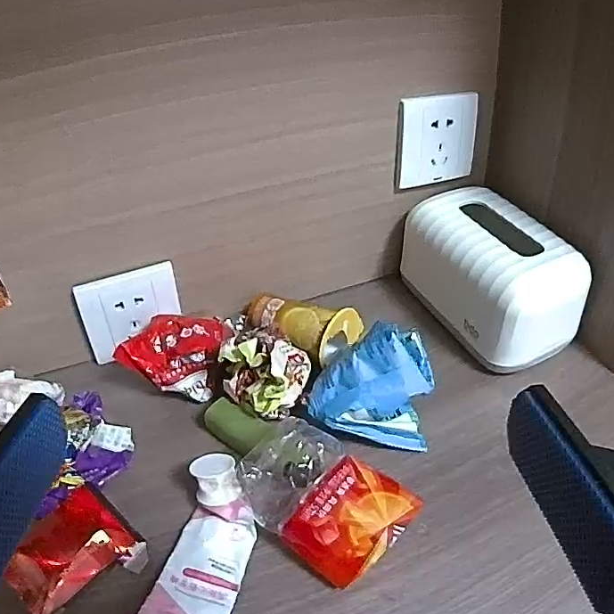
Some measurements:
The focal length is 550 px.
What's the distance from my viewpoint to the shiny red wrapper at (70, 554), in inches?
10.9 inches
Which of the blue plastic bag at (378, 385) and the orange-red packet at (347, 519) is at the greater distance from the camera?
the blue plastic bag
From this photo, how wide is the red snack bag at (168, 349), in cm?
6.5 centimeters
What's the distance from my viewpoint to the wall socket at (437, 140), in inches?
19.0 inches
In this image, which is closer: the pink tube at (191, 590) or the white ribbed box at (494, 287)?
the pink tube
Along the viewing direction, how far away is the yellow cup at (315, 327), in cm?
43.2 centimeters
